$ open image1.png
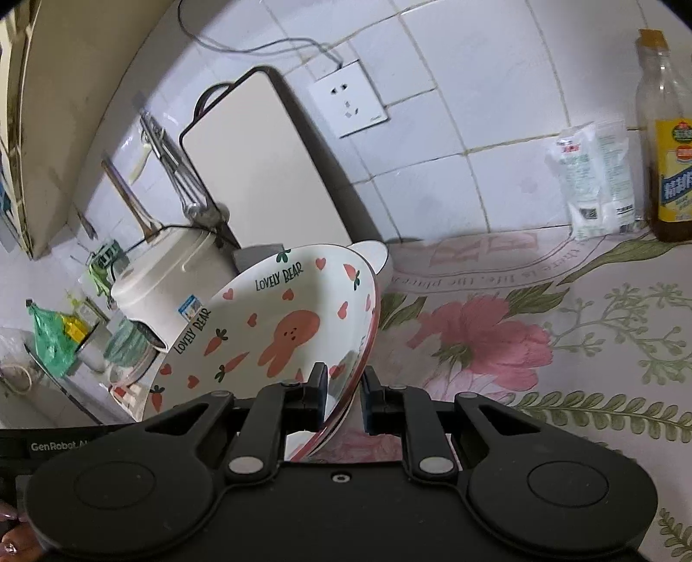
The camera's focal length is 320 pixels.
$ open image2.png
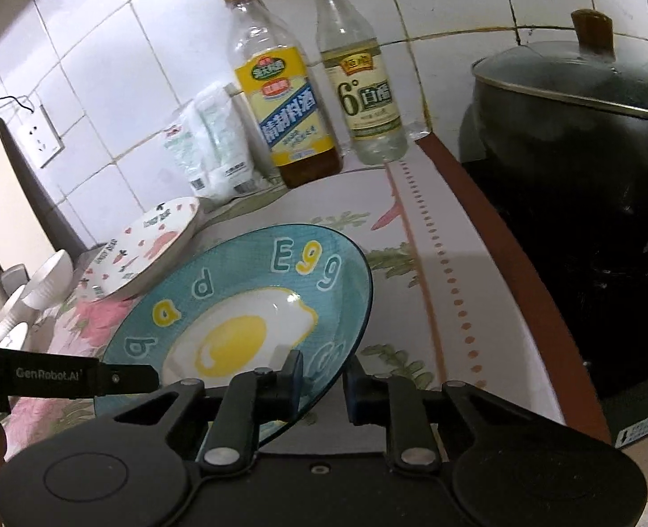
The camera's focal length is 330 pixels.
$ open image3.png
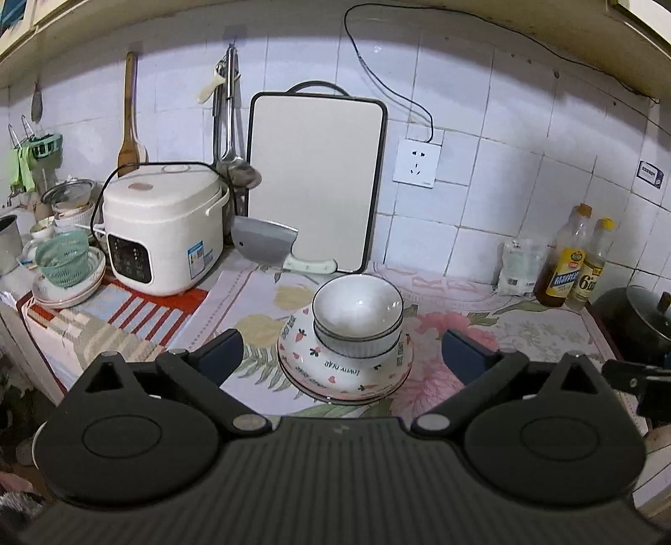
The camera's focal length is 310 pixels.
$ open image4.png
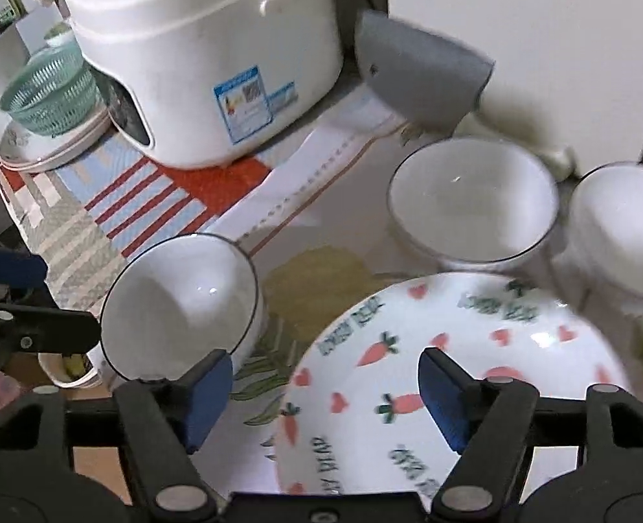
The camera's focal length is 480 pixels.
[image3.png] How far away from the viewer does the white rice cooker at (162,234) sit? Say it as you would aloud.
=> four hundred sixty-eight millimetres
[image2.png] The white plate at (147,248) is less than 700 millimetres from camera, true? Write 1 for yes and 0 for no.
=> 1
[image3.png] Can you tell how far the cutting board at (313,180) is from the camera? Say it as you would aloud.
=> six hundred nineteen millimetres
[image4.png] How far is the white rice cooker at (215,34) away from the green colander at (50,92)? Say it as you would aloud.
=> two hundred eighty-seven millimetres
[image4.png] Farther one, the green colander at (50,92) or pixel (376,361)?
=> the green colander at (50,92)
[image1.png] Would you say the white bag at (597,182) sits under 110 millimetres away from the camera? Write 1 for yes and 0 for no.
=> 0
